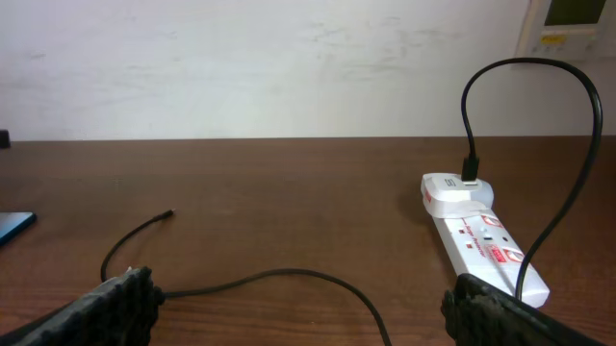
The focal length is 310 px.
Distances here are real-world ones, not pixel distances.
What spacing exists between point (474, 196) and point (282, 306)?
236mm

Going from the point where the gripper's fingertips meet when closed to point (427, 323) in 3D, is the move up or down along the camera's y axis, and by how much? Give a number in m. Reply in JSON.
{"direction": "down", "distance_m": 0.096}

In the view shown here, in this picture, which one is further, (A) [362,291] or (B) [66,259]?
(B) [66,259]

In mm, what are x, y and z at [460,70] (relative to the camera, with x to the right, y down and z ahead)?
(277, -181, 554)

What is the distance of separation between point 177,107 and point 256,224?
1.148ft

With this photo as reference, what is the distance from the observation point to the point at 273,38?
54.5cm

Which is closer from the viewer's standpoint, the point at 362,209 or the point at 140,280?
the point at 140,280

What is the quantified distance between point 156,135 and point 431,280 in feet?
1.910

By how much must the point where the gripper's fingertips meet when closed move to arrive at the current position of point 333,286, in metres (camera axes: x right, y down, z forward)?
(0.028, 0.078, 0.211)

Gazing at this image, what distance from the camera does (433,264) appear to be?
0.326 meters

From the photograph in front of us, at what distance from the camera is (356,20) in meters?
0.523

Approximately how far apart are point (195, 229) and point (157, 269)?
6.9 cm

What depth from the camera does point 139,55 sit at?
570 mm

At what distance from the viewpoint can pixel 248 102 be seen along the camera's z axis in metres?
0.603

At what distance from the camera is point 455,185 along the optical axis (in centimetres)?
34.9

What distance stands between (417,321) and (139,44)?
24.05 inches

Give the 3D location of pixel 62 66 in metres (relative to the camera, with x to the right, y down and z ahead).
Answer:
(-0.462, -0.201, 0.588)

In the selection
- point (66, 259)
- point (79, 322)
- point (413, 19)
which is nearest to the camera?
point (79, 322)

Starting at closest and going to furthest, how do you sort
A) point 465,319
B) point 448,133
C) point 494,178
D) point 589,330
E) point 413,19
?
1. point 465,319
2. point 589,330
3. point 494,178
4. point 413,19
5. point 448,133

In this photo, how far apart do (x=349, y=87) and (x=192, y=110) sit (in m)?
0.309

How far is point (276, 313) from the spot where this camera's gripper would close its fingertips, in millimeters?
211

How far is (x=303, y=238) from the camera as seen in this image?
369 mm

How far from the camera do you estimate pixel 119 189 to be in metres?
0.480

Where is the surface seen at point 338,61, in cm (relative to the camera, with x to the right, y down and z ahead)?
(5.9, -19.7, 55.8)

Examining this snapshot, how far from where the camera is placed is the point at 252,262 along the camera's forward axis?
338mm

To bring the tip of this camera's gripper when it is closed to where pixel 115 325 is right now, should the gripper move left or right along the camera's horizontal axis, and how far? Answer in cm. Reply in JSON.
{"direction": "left", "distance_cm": 4.7}

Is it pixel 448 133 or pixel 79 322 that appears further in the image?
pixel 448 133
